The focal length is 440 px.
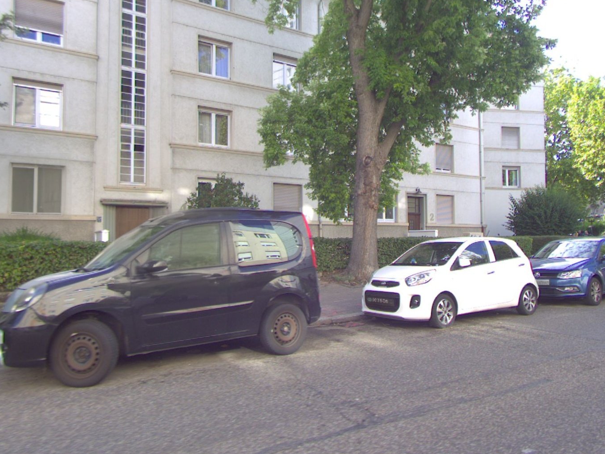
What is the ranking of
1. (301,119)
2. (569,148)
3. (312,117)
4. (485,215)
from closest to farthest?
(312,117) → (301,119) → (485,215) → (569,148)

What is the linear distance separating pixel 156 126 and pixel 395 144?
9.96 metres

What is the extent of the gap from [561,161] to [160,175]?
52009 millimetres

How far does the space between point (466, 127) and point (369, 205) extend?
1873cm

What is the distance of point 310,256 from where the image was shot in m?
5.94

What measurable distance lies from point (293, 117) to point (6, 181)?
10.4 meters

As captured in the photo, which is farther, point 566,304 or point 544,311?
point 566,304

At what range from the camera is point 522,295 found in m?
8.54

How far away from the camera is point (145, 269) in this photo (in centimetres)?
463

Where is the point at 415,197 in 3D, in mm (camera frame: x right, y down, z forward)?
(6739, -1715, 26564)

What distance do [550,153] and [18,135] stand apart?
213 feet

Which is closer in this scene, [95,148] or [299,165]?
[95,148]

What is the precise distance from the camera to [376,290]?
24.8 feet

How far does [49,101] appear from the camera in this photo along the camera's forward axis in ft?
53.0

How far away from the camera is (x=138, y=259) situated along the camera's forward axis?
4.56 metres

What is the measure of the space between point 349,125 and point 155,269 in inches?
430

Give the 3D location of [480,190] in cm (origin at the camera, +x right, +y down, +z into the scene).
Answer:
(1154, -232, 2897)

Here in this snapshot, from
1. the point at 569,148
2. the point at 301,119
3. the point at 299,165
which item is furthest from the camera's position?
the point at 569,148

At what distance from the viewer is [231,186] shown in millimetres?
15896

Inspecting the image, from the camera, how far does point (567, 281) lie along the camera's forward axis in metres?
9.54

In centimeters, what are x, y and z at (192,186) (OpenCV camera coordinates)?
(-469, -167, 1846)

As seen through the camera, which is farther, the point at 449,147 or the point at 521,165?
the point at 521,165

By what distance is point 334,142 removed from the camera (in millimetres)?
14509
